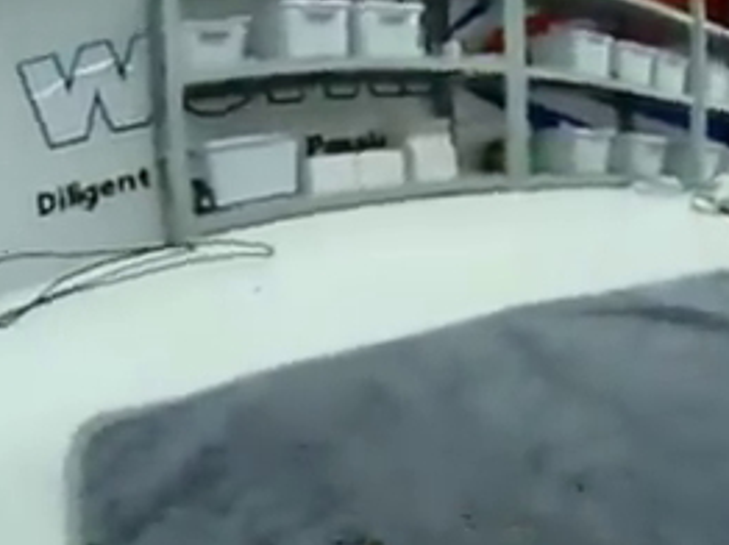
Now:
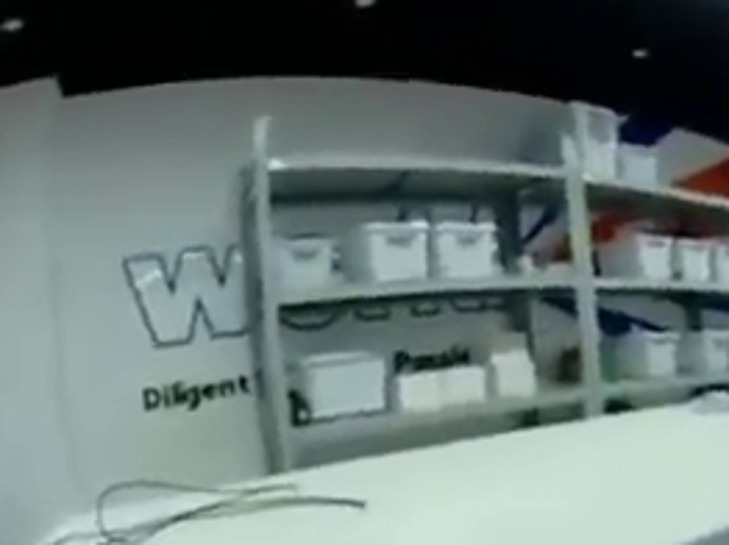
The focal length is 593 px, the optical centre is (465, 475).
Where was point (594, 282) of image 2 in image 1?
[526, 70]
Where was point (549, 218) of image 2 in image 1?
[481, 9]
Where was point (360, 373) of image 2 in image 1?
[269, 156]
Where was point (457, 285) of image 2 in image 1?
[378, 64]
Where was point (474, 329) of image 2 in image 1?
[393, 114]
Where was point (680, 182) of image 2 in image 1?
out of view
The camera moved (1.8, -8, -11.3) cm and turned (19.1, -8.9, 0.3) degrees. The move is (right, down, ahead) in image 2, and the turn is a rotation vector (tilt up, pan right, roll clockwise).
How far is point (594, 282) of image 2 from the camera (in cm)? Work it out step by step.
Same point in image 1: (526, 70)
Lens distortion: too large to triangulate
Depth ≈ 281.2 cm
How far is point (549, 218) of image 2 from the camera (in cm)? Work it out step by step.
Same point in image 1: (481, 9)
Lens distortion: too large to triangulate
Depth ≈ 327.1 cm
